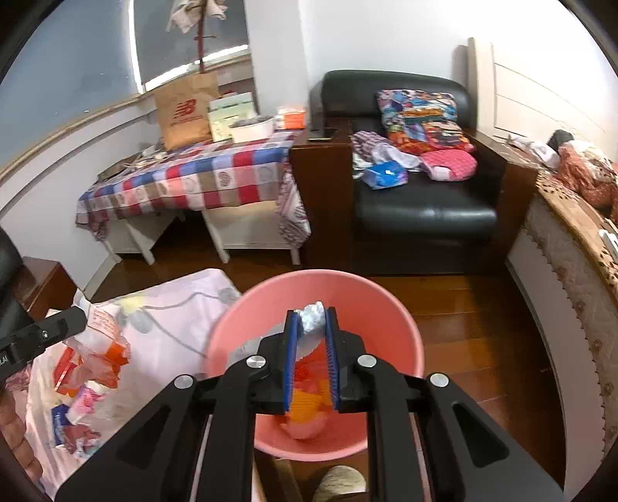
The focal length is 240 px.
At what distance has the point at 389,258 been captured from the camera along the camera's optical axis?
2.900 ft

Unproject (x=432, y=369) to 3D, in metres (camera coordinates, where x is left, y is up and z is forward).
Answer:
(-0.403, -0.375, 0.640)

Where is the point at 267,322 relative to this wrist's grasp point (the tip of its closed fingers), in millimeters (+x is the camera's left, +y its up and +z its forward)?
(60, -57, 186)

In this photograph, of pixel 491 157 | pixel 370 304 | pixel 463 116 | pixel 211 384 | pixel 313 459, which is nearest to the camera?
pixel 211 384

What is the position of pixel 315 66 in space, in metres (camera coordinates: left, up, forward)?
(-0.030, 1.028, 1.002)

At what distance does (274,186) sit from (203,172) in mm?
267

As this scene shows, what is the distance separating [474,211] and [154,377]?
0.969 metres

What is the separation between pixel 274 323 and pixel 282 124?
2.974 feet

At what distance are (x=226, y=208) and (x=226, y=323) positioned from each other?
0.753m

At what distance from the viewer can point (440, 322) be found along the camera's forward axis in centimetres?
76.4

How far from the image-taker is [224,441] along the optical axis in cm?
4.4

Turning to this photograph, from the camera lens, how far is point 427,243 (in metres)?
0.800

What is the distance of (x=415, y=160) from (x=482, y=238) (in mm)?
403

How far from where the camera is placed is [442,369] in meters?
0.630

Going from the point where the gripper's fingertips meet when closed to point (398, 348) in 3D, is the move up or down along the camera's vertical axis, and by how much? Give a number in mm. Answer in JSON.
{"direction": "down", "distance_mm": 74}

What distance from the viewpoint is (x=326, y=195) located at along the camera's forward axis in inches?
29.18

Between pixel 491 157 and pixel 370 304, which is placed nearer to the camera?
pixel 370 304

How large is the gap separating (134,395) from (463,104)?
152.8 centimetres

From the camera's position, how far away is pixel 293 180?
722mm

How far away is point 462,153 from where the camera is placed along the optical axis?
0.749 metres

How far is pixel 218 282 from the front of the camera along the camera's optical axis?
0.364m

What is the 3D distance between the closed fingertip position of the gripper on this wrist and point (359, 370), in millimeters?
56

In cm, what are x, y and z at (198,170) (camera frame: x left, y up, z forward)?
(40.3, 30.4, 75.9)

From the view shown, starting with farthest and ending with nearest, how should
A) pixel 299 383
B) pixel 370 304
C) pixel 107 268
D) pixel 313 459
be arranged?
1. pixel 107 268
2. pixel 299 383
3. pixel 370 304
4. pixel 313 459

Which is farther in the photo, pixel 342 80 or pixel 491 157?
pixel 342 80

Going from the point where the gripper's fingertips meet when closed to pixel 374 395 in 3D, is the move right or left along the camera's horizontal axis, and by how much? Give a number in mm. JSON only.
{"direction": "right", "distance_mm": 19}
